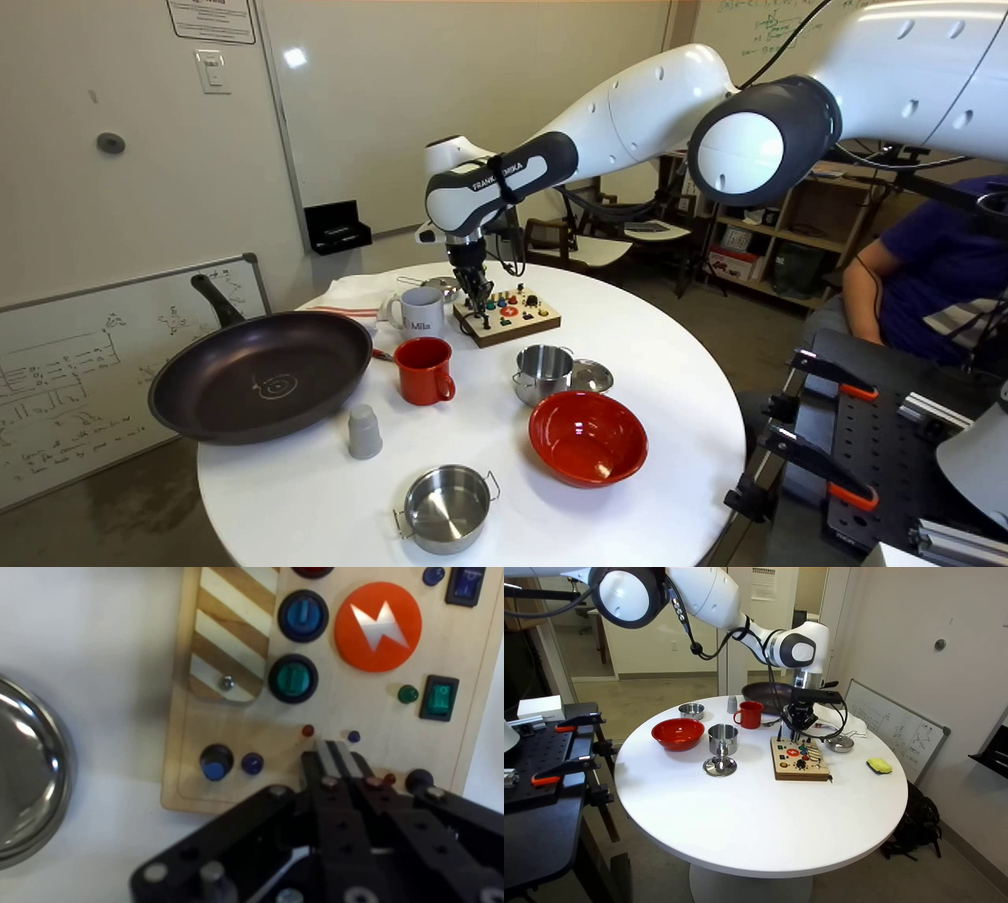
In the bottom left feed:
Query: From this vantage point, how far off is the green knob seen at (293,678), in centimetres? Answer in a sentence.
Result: From where the picture was taken, the green knob seen at (293,678) is about 16.0 cm away.
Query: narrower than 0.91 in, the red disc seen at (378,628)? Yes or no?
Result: No.
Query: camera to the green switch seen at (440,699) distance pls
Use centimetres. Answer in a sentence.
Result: Measured from the camera, the green switch seen at (440,699) is 16.9 cm away.
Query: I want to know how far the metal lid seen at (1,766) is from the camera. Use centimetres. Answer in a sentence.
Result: The z-distance from the camera to the metal lid seen at (1,766) is 16.1 cm.
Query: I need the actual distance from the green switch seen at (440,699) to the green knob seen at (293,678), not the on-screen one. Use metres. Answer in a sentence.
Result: The green knob seen at (293,678) lies at a distance from the green switch seen at (440,699) of about 0.071 m.
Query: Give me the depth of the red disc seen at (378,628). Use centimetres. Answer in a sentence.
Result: The red disc seen at (378,628) appears at a camera distance of 16.0 cm.
